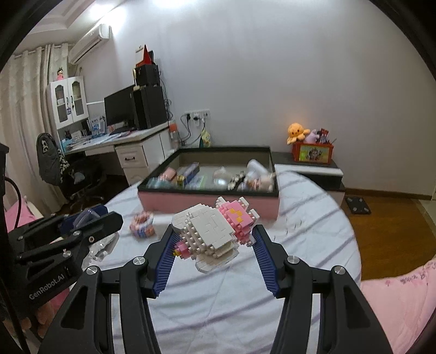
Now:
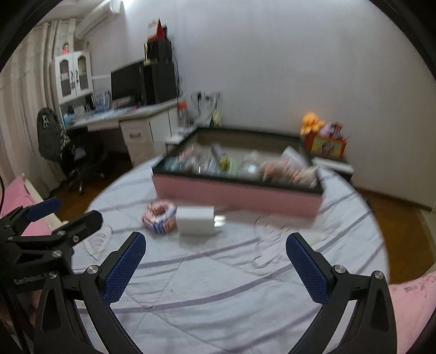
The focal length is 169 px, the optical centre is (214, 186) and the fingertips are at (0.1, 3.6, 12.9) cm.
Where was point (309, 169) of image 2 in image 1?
[269, 176]
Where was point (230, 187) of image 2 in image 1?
[202, 198]
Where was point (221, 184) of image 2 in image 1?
[195, 196]
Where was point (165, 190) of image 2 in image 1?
[149, 204]
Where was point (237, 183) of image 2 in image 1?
[207, 194]
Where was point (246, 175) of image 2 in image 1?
[216, 186]
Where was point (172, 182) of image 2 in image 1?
[155, 197]
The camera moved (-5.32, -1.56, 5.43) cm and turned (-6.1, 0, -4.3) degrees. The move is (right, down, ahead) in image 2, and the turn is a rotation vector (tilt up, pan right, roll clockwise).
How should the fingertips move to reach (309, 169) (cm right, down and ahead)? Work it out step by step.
In image 1: (269, 176)
Lens distortion: too large to triangulate
Estimated depth ≈ 24.0 cm
Right of the camera ≈ 15.4 cm
Down from the camera ≈ -2.7 cm
Offset = (right, down, depth) - fingertips = (15.4, -2.7, 24.0) - (0.1, 3.6, 12.9) = (15.3, -6.3, 11.1) cm
Between the fingers? no
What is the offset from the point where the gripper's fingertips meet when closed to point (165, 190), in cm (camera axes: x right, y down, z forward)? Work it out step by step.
In image 1: (149, 204)
Lens distortion: too large to triangulate
Estimated depth ≈ 28.2 cm
Right of the camera ≈ -8.4 cm
Down from the camera ≈ 0.6 cm
Offset = (right, down, depth) - fingertips = (-8.4, 0.6, 28.2) - (0.1, 3.6, 12.9) = (-8.5, -3.0, 15.3) cm
Between the fingers? no
